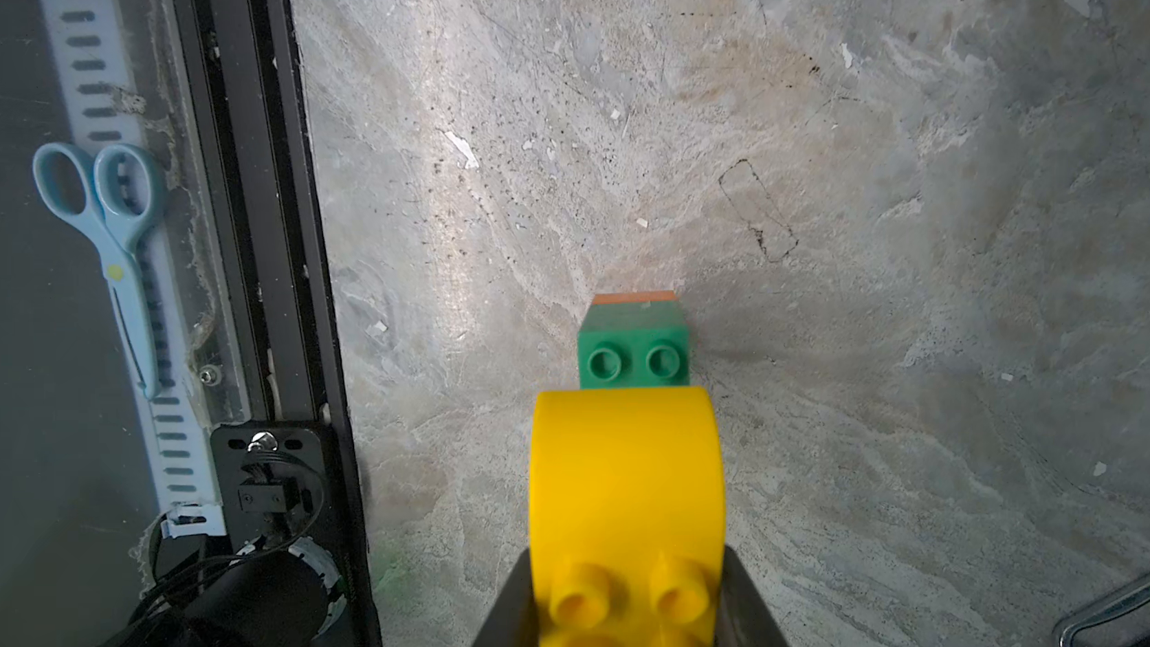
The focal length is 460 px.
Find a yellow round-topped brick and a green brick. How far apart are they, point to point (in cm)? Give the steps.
Yellow round-topped brick: pixel (623, 491), depth ≈ 7.6 cm
Green brick: pixel (632, 351), depth ≈ 13.2 cm
Gap across the image ≈ 1.7 cm
Depth gap = 13.2 − 7.6 = 5.6 cm
Distance = √(gap across the image² + depth gap²) = √(1.7² + 5.6²) = 5.9 cm
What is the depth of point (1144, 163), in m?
0.244
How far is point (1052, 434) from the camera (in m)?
0.275
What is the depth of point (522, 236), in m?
0.261
